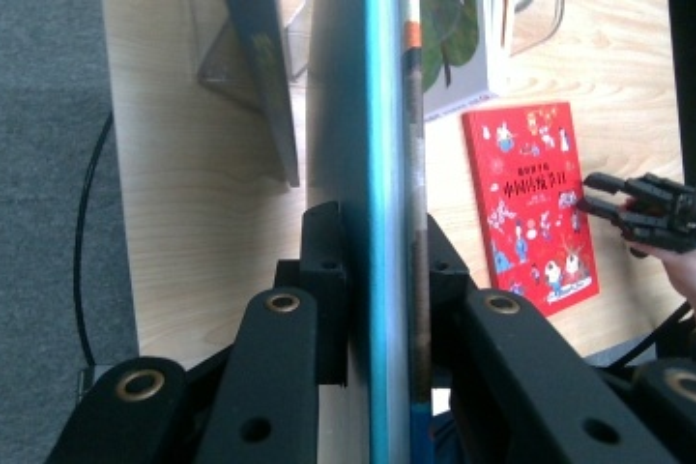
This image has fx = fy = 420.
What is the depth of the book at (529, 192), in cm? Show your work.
Physical size ≈ 24.6 cm
Endpoints: (514, 107), (551, 314)
Size in pixels = √((551 − 514)² + (314 − 107)²) = 210 px
Depth = focal length × physical size ÷ size in pixels = 420 × 24.6 ÷ 210 = 49.2 cm
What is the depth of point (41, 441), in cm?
80.3
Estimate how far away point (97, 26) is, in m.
0.871
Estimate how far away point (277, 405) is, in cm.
5.3
